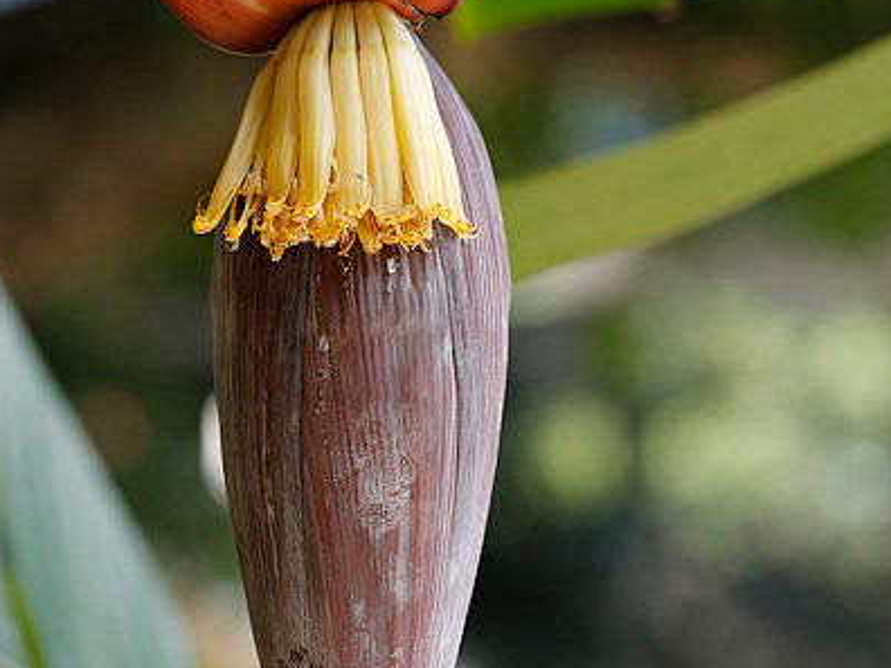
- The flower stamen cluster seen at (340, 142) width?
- 6.3 cm.
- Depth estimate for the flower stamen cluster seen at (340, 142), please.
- 61.0 cm.
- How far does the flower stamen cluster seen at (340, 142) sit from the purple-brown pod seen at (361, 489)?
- 7.9 cm.
